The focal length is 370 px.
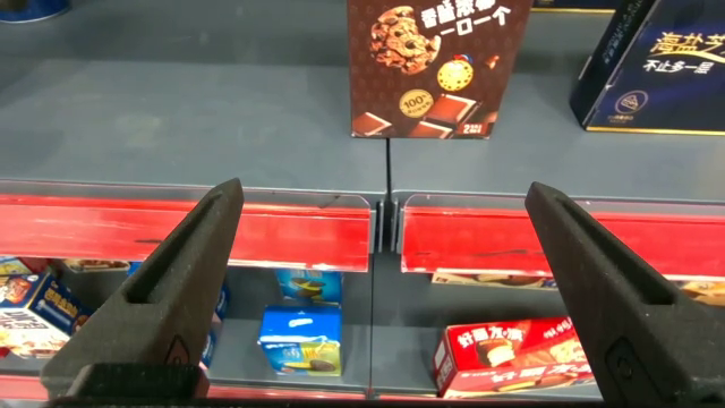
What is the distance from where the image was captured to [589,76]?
9.71 inches

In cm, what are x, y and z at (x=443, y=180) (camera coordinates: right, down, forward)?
(5.0, -1.4, 22.6)

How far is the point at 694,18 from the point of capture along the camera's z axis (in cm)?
19.8

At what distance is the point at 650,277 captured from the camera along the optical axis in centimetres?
8.1

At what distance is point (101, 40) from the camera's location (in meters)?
0.333

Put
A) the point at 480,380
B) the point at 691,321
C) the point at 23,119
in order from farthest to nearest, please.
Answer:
1. the point at 480,380
2. the point at 23,119
3. the point at 691,321

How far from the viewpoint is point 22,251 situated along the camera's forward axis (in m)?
0.235

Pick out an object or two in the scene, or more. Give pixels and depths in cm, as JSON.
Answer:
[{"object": "brown cardboard cookie box", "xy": [440, 67], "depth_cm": 21.3}]

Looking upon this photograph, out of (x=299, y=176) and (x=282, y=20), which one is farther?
(x=282, y=20)

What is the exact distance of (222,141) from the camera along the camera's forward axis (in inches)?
9.80

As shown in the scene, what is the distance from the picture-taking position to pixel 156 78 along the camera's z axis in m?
0.295

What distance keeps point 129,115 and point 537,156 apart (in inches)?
11.26

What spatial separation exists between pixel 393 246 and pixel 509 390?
0.419m

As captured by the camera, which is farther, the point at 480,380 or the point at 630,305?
the point at 480,380

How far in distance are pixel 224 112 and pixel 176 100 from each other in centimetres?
4.3

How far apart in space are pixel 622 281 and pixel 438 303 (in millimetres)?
574

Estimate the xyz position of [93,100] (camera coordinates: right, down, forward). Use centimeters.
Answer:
(-20.3, -7.8, 27.8)

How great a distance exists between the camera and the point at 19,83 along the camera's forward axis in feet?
0.959
